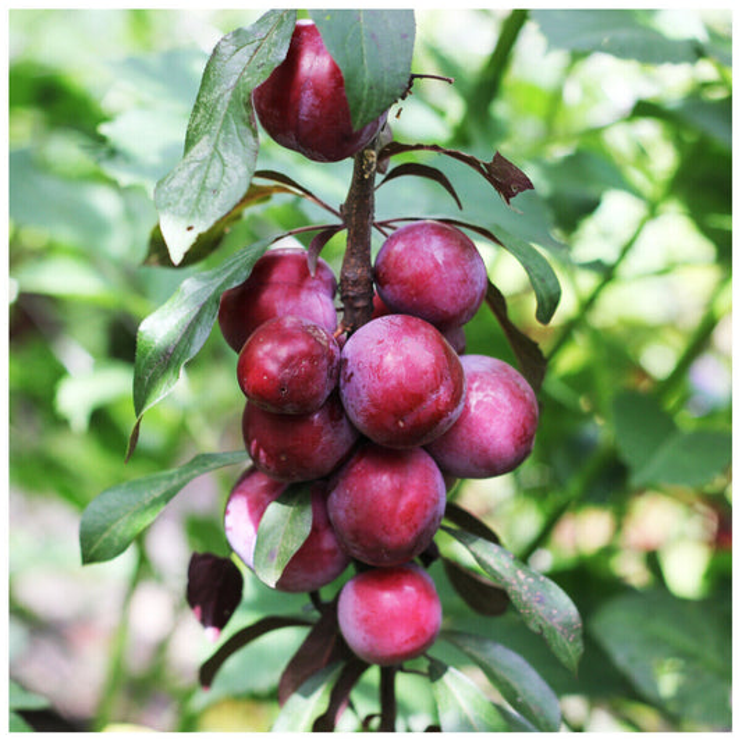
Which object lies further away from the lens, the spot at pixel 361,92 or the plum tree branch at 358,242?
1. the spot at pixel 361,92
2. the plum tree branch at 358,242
2
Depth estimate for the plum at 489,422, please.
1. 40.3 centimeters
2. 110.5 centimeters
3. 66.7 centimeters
1
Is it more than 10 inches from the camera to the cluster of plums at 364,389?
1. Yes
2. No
1
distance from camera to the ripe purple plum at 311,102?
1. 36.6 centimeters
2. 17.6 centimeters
1
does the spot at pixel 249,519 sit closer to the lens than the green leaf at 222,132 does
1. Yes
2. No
2
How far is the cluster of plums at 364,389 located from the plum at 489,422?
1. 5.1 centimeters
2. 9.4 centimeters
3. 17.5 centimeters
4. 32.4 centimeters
1
